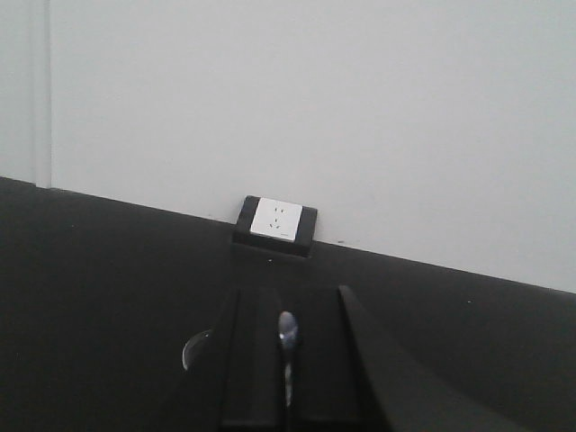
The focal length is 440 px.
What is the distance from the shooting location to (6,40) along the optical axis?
869 millimetres

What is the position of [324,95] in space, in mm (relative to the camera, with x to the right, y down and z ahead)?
(67, -198, 813)

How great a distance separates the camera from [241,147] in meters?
0.867

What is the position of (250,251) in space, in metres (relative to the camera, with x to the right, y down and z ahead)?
(-0.068, 0.088, 0.812)

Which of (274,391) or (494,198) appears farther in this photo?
(494,198)

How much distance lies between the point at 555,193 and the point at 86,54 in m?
0.908

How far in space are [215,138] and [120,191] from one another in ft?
0.795

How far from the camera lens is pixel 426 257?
34.71 inches

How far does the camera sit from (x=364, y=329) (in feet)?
0.306

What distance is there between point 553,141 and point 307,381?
850 mm

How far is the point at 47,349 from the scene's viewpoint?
19.95 inches

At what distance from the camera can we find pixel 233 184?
0.894m

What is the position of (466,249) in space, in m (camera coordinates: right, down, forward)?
(0.346, 0.089, 0.864)

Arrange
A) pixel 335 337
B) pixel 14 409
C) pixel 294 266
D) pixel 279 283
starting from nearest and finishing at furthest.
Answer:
pixel 335 337, pixel 14 409, pixel 279 283, pixel 294 266

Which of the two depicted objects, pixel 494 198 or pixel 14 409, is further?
pixel 494 198

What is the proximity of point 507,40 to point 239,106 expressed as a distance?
18.66 inches

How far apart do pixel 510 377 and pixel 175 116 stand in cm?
70.5

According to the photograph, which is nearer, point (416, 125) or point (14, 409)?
point (14, 409)

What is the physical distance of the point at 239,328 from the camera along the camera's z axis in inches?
3.75

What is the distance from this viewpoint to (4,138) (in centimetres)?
93.4

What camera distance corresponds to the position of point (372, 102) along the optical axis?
80.5cm

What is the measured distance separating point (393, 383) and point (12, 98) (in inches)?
40.86

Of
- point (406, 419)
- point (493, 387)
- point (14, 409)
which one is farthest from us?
point (493, 387)
